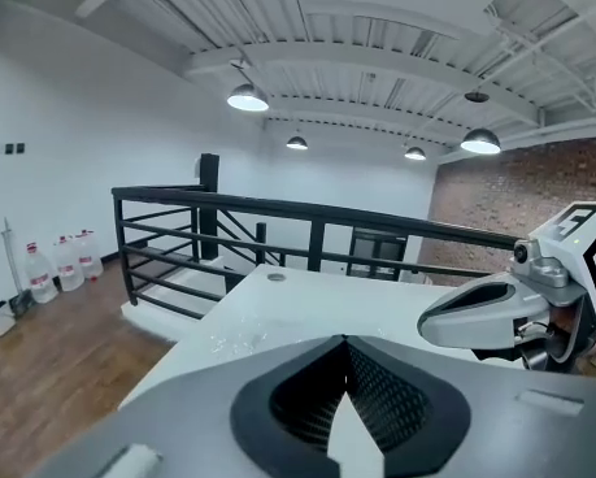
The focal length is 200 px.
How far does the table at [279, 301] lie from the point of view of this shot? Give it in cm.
52.3 centimetres.
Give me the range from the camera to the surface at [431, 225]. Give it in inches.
29.3 inches.
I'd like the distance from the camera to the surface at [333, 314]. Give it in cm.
47.1 centimetres.
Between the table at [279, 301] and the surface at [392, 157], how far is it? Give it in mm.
6081 millimetres.
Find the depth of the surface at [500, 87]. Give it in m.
1.473 metres.
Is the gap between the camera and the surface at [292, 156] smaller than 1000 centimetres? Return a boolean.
True
